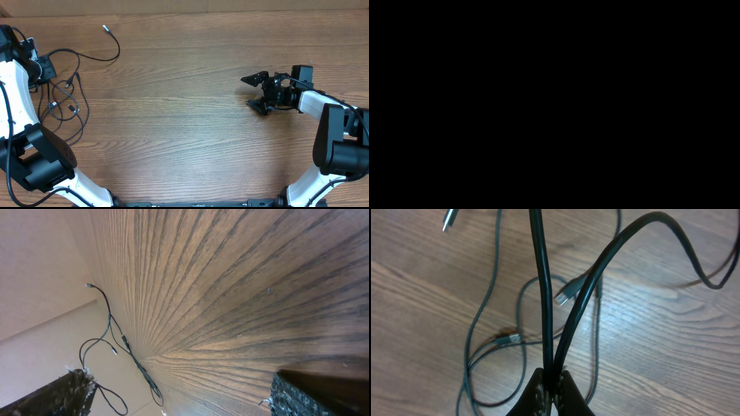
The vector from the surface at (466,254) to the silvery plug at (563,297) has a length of 14.1cm.
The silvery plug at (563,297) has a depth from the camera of 24.2cm.
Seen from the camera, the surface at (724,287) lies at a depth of 24.8cm.
